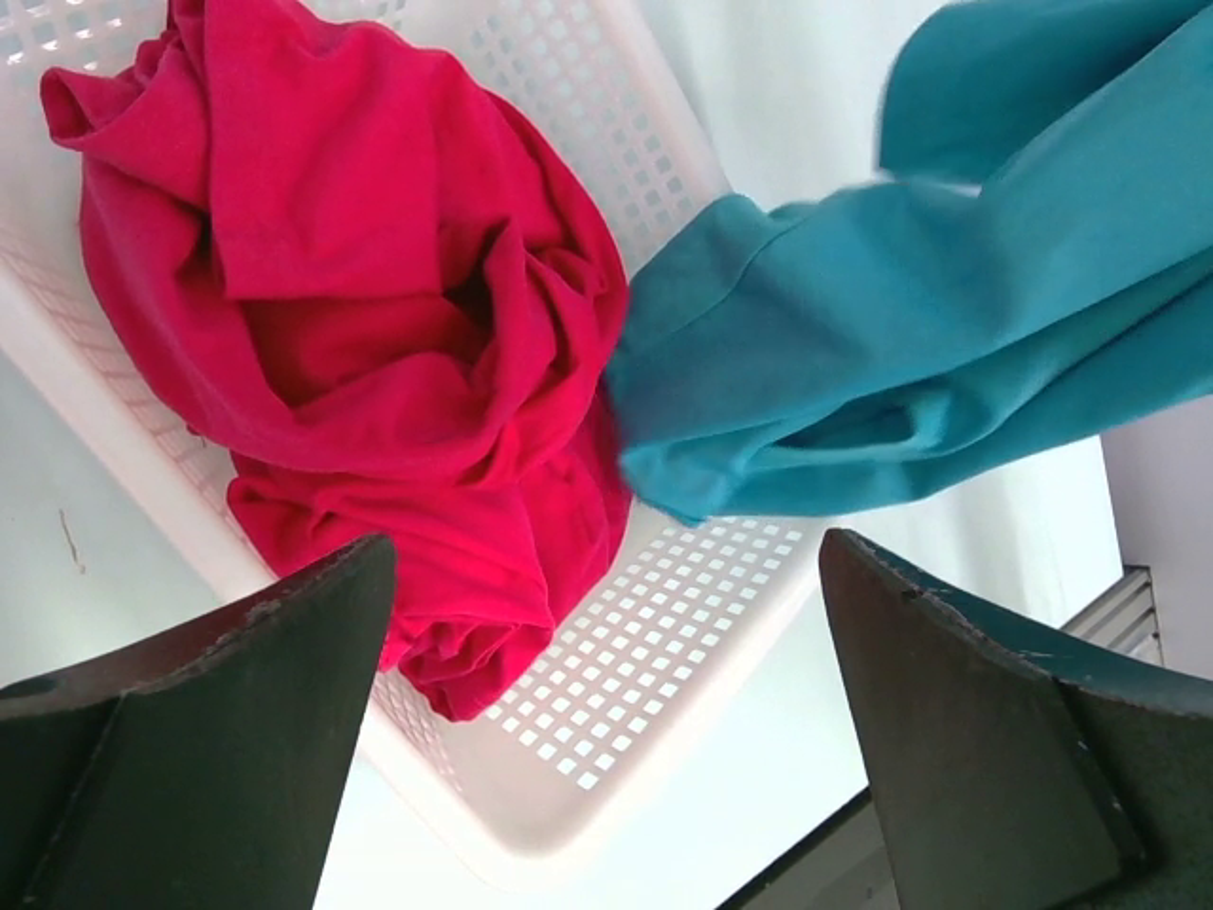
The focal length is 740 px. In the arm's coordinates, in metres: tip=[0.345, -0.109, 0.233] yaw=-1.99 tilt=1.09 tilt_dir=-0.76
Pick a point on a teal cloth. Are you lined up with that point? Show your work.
Teal cloth: at (869, 345)
Spot straight below the gripper: (341, 542)
Gap right in the picture ≈ 0.141 m
Gap up in the picture ≈ 0.070 m
Picture right, in the arm's axes = (cos(yaw), sin(yaw)) = (cos(-1.99), sin(-1.99)) = (-0.407, -0.913)
Picture up, in the arm's axes = (-sin(yaw), cos(yaw)) = (0.913, -0.407)
Move = gap right · picture right + gap up · picture up = 0.141 · (-0.407, -0.913) + 0.070 · (0.913, -0.407) = (0.007, -0.157) m
Target = tip + move = (0.345, -0.109) + (0.007, -0.157) = (0.352, -0.266) m
Distance to move = √(0.007² + (-0.157)²) = 0.157 m
Lined up (within 0.02 m)? 0.157 ≥ 0.02, so no
